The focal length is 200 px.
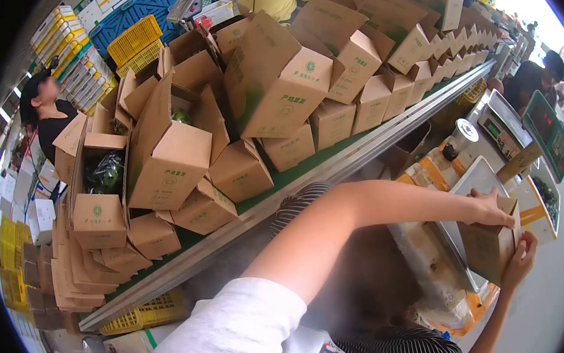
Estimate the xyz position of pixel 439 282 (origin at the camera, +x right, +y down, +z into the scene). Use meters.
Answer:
(0.410, 0.274, 0.355)

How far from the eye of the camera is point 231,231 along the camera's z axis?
1.433ft

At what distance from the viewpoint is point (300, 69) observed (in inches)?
9.48

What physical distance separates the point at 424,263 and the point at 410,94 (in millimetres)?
451

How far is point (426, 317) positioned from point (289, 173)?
68.3 cm

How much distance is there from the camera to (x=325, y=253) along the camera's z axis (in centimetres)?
20.4

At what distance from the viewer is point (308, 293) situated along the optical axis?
187 millimetres

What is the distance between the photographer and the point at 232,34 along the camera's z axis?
31.8 cm

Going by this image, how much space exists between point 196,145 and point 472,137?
661mm

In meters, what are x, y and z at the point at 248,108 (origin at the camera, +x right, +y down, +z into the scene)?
(-0.050, -0.100, 0.287)

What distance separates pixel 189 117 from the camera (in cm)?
33.7

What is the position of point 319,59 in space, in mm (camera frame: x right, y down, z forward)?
(49, -162, 245)

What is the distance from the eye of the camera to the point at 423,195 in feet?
0.700

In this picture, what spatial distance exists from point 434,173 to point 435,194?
381mm

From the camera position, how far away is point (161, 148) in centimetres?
20.7

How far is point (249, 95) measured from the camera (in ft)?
0.931
